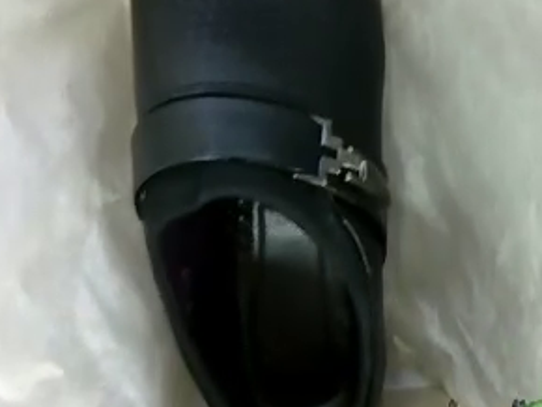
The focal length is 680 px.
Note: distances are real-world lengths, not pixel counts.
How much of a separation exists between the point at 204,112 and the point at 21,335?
3.58 inches

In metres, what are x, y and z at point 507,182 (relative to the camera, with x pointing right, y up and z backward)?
(0.076, 0.007, -0.210)

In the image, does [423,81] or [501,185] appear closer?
[501,185]

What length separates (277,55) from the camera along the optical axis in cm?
21.6

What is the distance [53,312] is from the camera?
212 mm

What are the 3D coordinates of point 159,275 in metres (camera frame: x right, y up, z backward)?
(-0.036, -0.023, -0.215)

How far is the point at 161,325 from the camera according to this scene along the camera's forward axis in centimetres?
24.3

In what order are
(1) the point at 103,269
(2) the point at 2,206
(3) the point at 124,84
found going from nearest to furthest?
(2) the point at 2,206 < (1) the point at 103,269 < (3) the point at 124,84

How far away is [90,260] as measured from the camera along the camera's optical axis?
22.8cm

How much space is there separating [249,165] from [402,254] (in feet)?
0.36

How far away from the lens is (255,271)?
23.9 centimetres

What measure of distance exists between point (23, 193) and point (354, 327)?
0.12 meters

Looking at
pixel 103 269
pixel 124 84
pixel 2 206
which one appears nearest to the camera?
pixel 2 206

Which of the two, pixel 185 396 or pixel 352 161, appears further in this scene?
pixel 185 396

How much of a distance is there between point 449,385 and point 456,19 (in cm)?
15.7

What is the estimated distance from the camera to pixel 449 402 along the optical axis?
27.8 cm

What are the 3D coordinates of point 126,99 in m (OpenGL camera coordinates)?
(-0.057, 0.040, -0.260)

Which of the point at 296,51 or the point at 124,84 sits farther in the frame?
the point at 124,84

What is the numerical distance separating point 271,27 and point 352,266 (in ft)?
0.27

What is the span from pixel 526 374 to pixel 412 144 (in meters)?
0.10

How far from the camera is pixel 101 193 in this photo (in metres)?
0.24

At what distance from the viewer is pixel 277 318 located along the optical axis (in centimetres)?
24.4

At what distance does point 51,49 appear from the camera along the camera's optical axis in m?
0.23
